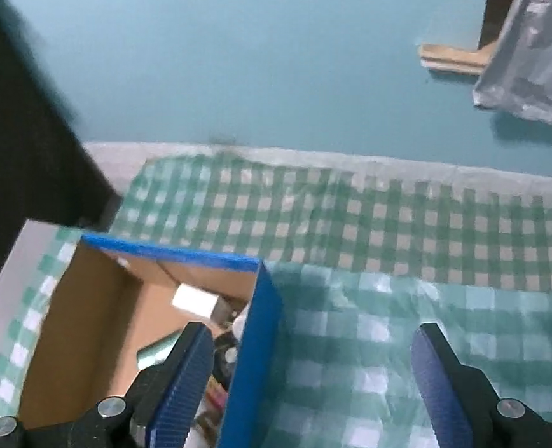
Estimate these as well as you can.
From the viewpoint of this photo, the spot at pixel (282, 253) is 0.888 m away.
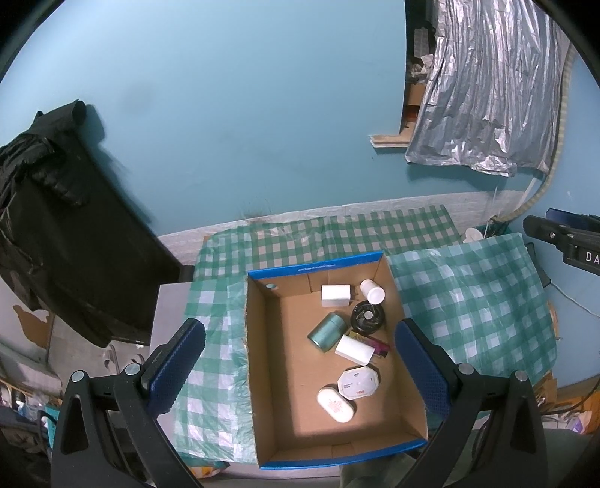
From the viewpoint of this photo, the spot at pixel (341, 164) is 0.783 m away.
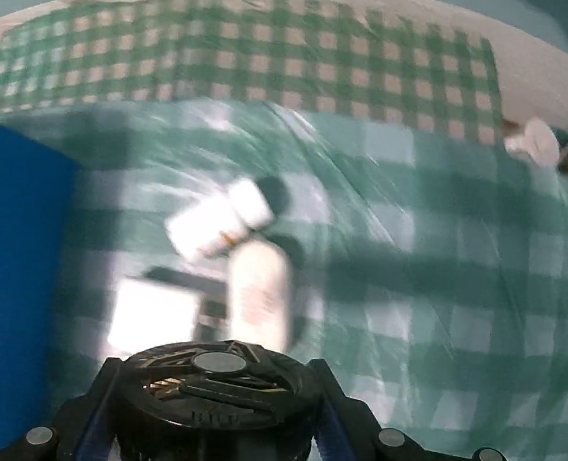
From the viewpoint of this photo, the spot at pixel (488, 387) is 0.219 m away.
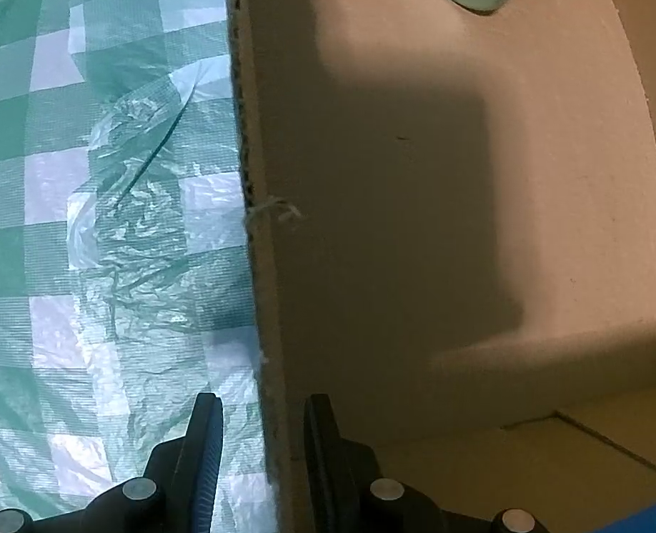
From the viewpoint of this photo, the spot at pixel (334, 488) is 0.077 m away.
